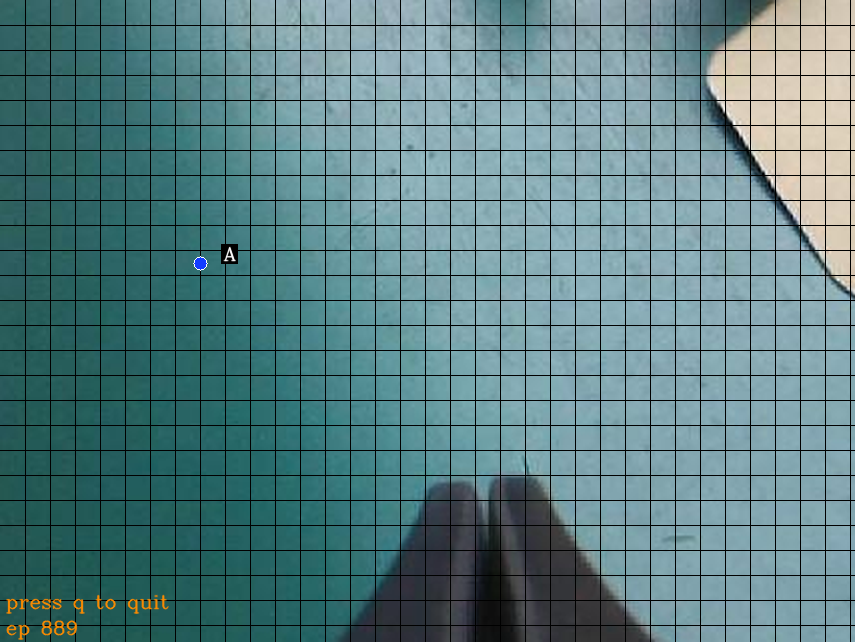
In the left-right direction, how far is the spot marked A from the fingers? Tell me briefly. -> From here, 104 mm to the left.
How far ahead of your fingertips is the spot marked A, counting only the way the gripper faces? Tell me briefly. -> Approx. 263 mm.
